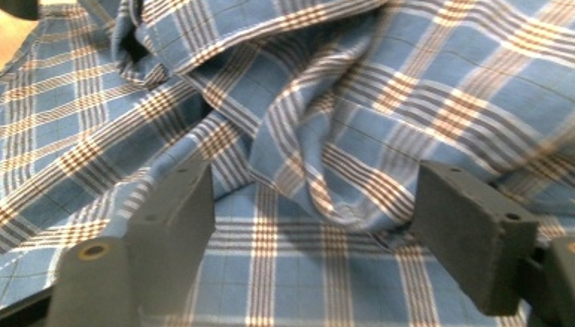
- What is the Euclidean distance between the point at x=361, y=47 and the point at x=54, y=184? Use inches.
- Just about 6.2 in.
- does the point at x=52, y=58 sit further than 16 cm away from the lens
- yep
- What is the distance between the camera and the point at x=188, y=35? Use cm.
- Looks like 14.5 cm.
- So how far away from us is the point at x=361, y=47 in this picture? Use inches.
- The camera is 5.5 in from the point at x=361, y=47.
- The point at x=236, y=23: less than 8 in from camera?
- yep
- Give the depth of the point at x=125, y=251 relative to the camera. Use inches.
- It's 2.5 in away.
